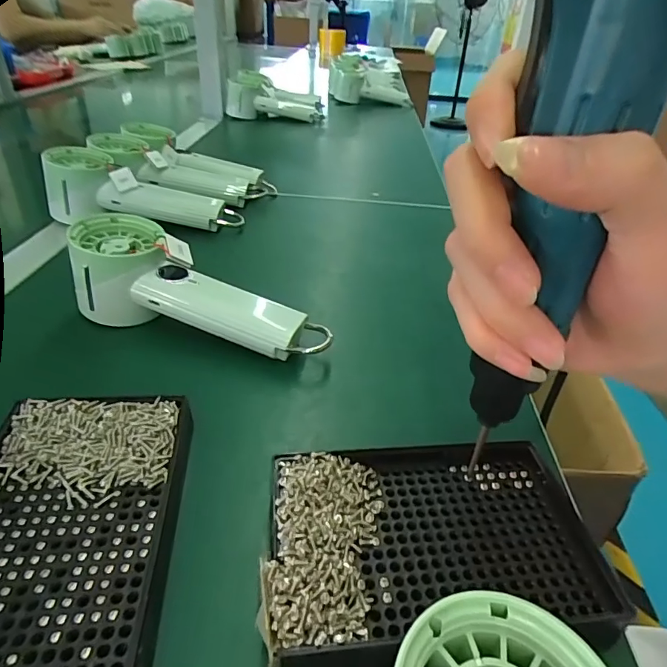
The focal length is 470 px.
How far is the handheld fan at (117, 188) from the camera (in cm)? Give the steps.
Edge pixels: (48, 208), (243, 217)
Actual span: about 20.6 cm
Span in pixels = sqrt((243 - 48)^2 + (217 - 208)^2) = 195 px
Distance = focal length * actual span / span in pixels = 470 * 20.6 / 195 = 49.7 cm
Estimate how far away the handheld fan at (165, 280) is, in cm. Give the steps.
Edge pixels: (73, 283), (332, 335)
Actual span: about 19.0 cm
Span in pixels = sqrt((332 - 73)^2 + (335 - 283)^2) = 264 px
Distance = focal length * actual span / span in pixels = 470 * 19.0 / 264 = 33.8 cm
